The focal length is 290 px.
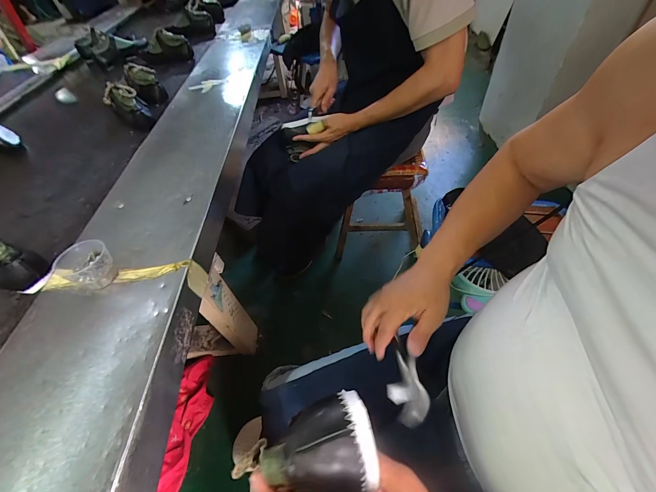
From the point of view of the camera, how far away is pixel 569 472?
23.0 centimetres

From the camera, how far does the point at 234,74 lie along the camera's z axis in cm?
90.8

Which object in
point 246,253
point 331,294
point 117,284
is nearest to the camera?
point 117,284

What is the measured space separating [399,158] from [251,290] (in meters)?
0.779

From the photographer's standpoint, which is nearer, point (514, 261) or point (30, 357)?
point (30, 357)

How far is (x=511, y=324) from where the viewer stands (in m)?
0.308

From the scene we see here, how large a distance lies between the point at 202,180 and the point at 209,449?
0.797 meters

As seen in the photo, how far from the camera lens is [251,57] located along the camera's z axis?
101.3 centimetres

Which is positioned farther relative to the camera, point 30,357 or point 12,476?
point 30,357

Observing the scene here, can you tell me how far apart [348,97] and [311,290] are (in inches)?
30.62

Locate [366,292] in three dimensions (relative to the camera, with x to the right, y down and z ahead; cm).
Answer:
(15.6, 19.1, 117.2)

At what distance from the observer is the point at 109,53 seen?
3.862 feet

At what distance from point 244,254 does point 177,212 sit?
0.810m

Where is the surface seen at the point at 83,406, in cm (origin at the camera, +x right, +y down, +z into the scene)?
(-27.3, 18.0, 32.3)

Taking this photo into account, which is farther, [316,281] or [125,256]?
[316,281]

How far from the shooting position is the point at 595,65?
1.186m

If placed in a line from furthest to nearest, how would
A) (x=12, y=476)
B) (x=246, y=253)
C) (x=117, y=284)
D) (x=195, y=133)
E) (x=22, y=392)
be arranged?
(x=246, y=253)
(x=195, y=133)
(x=117, y=284)
(x=22, y=392)
(x=12, y=476)

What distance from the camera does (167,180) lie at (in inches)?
23.01

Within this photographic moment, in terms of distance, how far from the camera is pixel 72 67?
4.112 feet

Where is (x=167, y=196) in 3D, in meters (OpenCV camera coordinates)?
(-0.309, -0.095, 0.558)

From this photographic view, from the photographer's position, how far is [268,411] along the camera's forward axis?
49.7cm

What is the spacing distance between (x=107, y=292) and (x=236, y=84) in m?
0.707

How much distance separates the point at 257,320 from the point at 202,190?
0.679 meters
